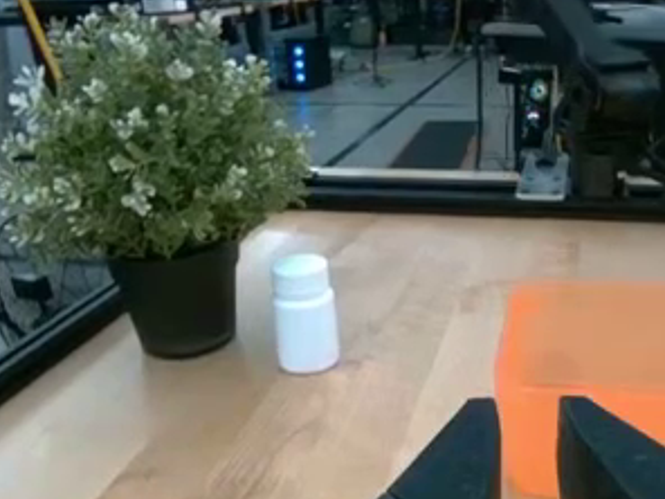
> Depth reading at the point at column 529, row 473? (Unit: centimetres)
Maybe 33.4 centimetres.
> Find the distance between the point at column 565, row 358 and the camera. (Unit: centimetres)
It's roughly 40.8 centimetres from the lens.
> Looking at this photo, what's the depth of the point at column 452, row 88? (Unit: centimetres)
407.8 centimetres.
> Between the point at column 176, row 277 and the point at column 596, row 293, which is further from where the shot was taken?
The point at column 176, row 277 lies farther out.
> The point at column 14, row 479 is how far from the camera? (Unit: centimetres)
Close to 39.7 centimetres.
> Range to the point at column 580, row 61? (Unit: centimetres)
Estimated at 65.0 centimetres.
> distance from the point at column 14, row 479 to the point at column 580, row 61? (Unit: centimetres)
They're about 54.8 centimetres apart.
